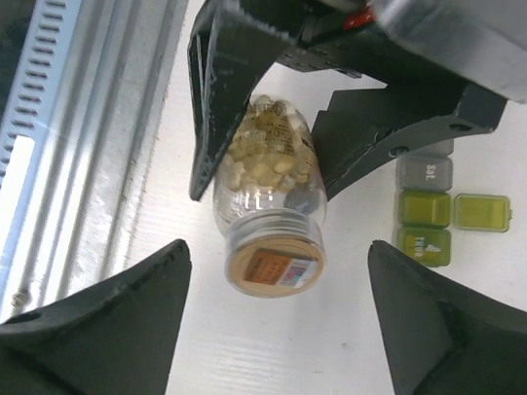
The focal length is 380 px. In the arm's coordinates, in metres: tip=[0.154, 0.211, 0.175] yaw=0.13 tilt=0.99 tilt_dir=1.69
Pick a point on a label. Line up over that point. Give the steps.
Label: pixel (273, 269)
Spot straight below the gripper: (280, 248)
Offset right in the image ≈ -0.003 m
Offset up in the image ≈ -0.008 m
Image right, in the arm's axes = (cos(yaw), sin(yaw)) = (cos(0.13), sin(0.13)) = (0.992, 0.130)
Image up, in the arm's axes = (-sin(yaw), cos(yaw)) = (-0.130, 0.992)
Move = offset right · image right + offset up · image up = -0.003 · (0.992, 0.130) + (-0.008) · (-0.130, 0.992) = (-0.002, -0.008) m
New position = tip + move = (0.154, 0.211) + (-0.002, -0.008) = (0.152, 0.203) m
Distance to move = √((-0.002)² + (-0.008)²) = 0.008 m
Lined up to begin with (within 0.02 m)? 0.008 < 0.02, so yes
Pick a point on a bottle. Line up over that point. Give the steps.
Bottle: pixel (268, 192)
Spot straight below the gripper: (280, 248)
Offset right in the image ≈ -0.005 m
Offset up in the image ≈ 0.022 m
Image right, in the arm's axes = (cos(yaw), sin(yaw)) = (cos(0.13), sin(0.13)) = (0.992, 0.130)
Image up, in the arm's axes = (-sin(yaw), cos(yaw)) = (-0.130, 0.992)
Move = offset right · image right + offset up · image up = -0.005 · (0.992, 0.130) + 0.022 · (-0.130, 0.992) = (-0.008, 0.021) m
New position = tip + move = (0.154, 0.211) + (-0.008, 0.021) = (0.146, 0.232) m
Distance to move = √((-0.008)² + 0.021²) = 0.022 m
Lined up to begin with (within 0.02 m)? 0.022 ≥ 0.02, so no
